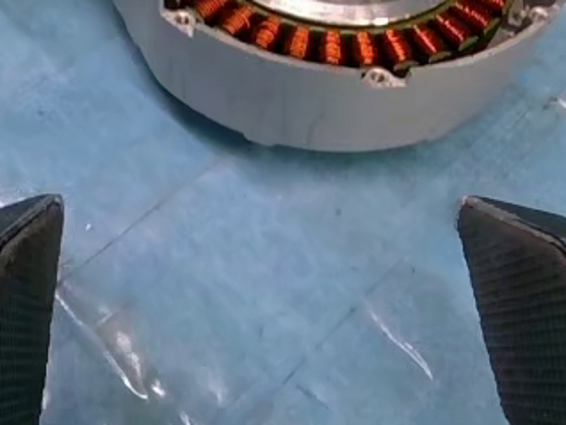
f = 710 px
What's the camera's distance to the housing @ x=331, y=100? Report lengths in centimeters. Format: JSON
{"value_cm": 12.3}

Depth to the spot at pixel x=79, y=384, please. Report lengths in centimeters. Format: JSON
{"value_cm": 11.6}

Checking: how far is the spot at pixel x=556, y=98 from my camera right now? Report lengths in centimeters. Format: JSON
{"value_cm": 16.4}

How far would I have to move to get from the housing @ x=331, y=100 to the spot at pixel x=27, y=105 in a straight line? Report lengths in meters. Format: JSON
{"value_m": 0.063}

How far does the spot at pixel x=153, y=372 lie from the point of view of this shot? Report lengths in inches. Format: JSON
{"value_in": 4.7}

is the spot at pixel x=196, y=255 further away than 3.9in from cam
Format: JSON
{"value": true}

